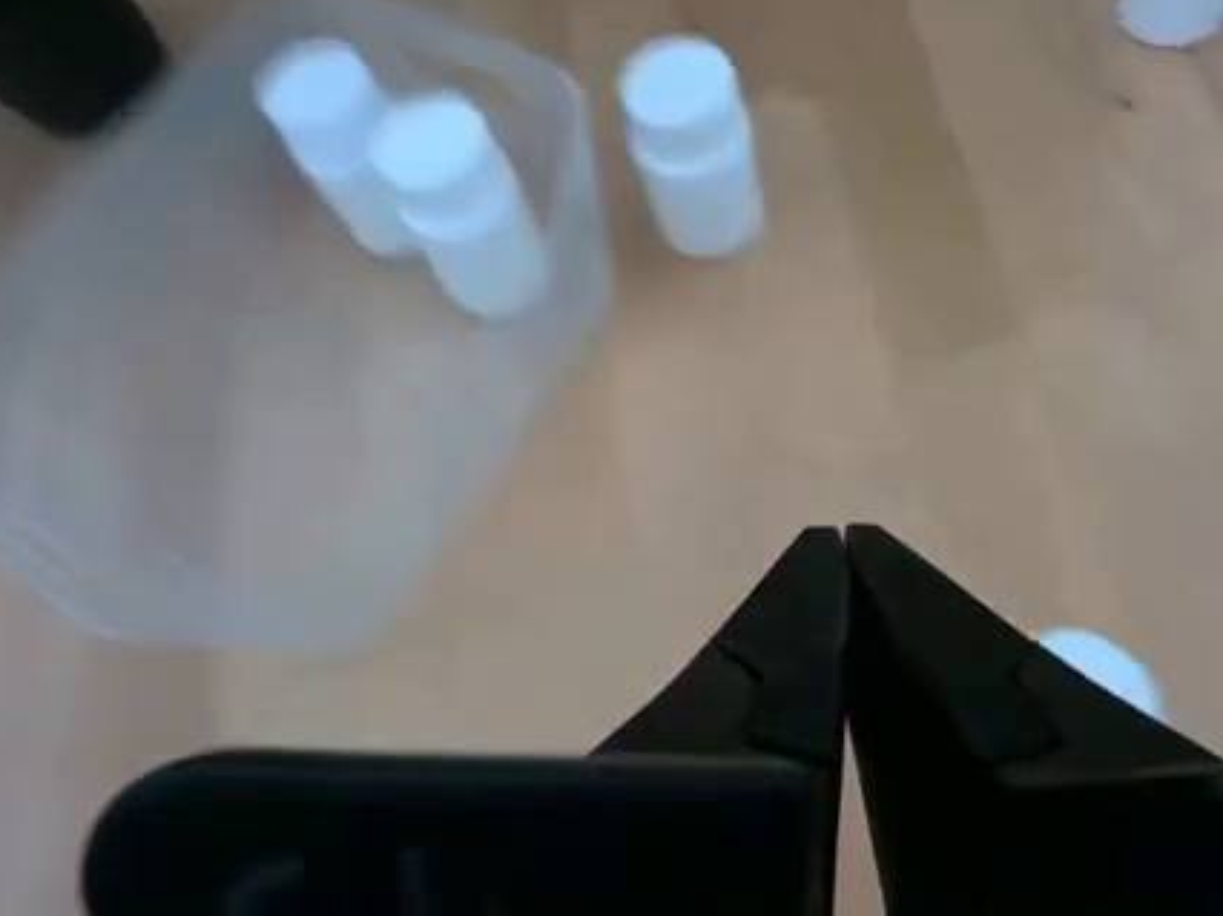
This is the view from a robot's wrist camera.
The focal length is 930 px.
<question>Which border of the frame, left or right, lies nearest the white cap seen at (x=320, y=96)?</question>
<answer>left</answer>
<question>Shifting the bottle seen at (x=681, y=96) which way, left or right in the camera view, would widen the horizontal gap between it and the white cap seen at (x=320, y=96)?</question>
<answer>right</answer>
